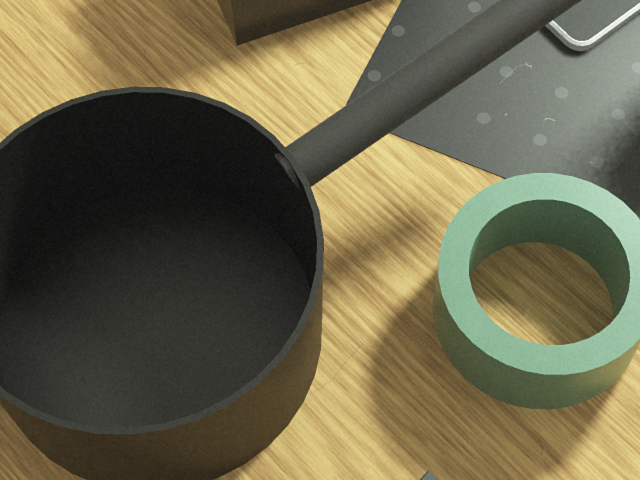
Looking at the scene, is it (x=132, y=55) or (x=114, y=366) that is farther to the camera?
(x=132, y=55)

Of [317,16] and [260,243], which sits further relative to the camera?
[317,16]

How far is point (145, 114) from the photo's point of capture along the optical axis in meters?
0.676

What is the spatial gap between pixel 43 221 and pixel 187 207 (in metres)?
0.074

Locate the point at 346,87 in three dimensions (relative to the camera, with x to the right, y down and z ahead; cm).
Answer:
(1.4, -8.3, 76.9)

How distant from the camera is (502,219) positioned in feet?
2.267

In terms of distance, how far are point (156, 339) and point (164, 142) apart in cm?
9.8

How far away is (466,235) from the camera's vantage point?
2.216 ft

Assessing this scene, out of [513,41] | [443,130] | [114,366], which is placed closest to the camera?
[513,41]

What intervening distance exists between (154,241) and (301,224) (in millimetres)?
92

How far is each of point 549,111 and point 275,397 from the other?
23.7 cm

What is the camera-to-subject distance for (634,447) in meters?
0.678

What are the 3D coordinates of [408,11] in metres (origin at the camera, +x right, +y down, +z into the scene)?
(0.049, -0.128, 0.789)

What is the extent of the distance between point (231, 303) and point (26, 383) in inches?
4.26

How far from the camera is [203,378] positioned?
0.693 meters

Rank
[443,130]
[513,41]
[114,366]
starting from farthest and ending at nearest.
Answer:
[443,130] → [114,366] → [513,41]

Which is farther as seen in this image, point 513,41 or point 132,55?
point 132,55

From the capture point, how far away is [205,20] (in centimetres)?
79.0

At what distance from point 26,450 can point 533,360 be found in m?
0.247

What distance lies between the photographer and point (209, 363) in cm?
69.6

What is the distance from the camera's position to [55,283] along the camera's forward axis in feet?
2.353

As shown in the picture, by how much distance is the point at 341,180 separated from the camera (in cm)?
74.4

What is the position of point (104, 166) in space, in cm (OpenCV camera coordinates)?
(-10.9, -3.7, 71.1)
